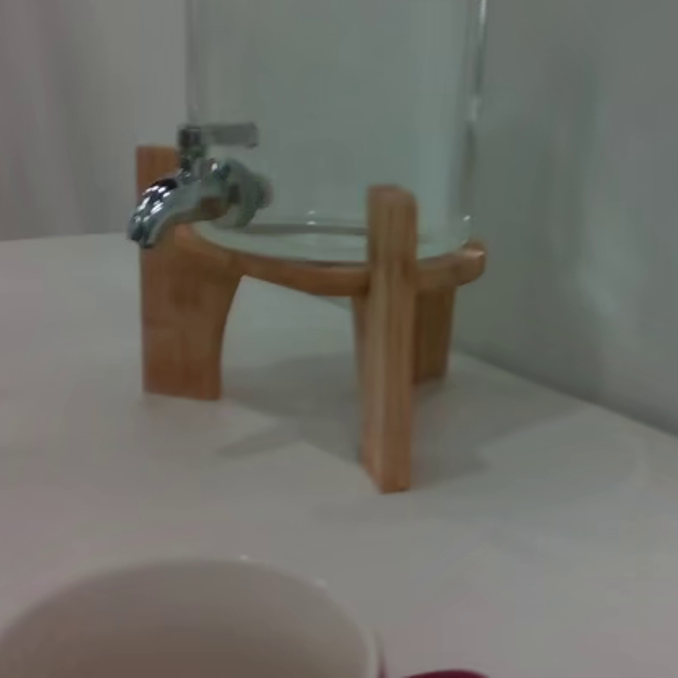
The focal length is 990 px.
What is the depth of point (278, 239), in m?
0.487
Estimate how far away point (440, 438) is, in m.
0.534
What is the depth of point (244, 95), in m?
0.463
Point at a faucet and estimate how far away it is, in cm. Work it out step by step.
Location: (193, 188)
Opposite edges: (181, 127), (201, 222)
Span in the image = √((201 - 181)² + (222 - 127)²) = 97 px
Real span ≈ 4.3 cm
Distance = focal length · real span / span in the image = 990 · 4.3 / 97 = 43.9 cm
